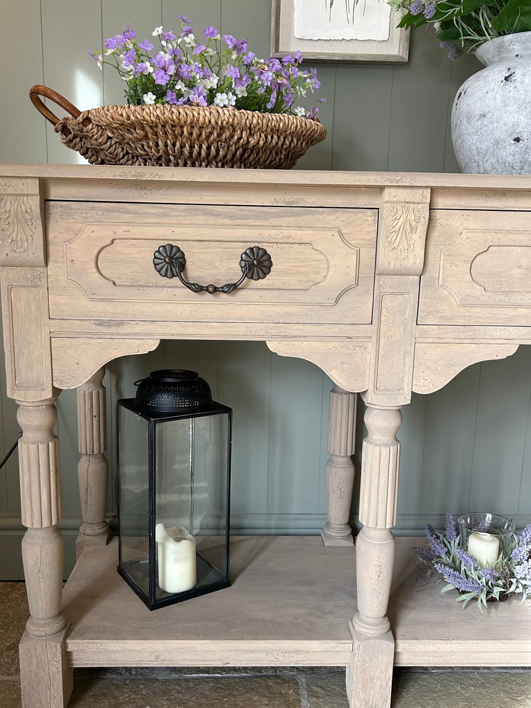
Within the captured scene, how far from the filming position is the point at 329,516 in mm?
1386

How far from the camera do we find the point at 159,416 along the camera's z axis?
3.38 feet

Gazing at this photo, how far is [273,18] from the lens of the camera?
1.27 meters

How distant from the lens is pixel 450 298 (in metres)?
0.93

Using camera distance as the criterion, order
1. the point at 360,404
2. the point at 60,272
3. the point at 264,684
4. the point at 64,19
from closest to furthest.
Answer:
the point at 60,272
the point at 264,684
the point at 64,19
the point at 360,404

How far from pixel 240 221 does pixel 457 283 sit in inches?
13.4

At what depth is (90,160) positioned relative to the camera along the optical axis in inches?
40.8

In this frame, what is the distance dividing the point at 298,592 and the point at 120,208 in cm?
76

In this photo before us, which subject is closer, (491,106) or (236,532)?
(491,106)

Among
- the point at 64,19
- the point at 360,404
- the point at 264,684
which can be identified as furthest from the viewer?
the point at 360,404

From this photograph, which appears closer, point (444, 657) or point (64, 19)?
point (444, 657)

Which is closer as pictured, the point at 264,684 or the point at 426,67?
the point at 264,684

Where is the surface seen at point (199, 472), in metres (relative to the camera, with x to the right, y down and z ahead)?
(-0.12, 0.22, 1.13)

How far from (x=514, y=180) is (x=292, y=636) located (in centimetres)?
79

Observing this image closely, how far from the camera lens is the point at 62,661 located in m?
0.94

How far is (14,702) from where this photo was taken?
3.27 ft

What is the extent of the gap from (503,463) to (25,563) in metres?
1.12

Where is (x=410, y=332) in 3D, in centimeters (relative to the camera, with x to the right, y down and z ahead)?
(22, -3, 93)

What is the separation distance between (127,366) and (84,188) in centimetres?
60

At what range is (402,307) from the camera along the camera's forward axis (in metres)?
0.92

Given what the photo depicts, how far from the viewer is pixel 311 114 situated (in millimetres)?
1084

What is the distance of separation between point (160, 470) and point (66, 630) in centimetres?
30

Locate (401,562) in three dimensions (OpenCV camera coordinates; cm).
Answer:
(29, 44, 128)
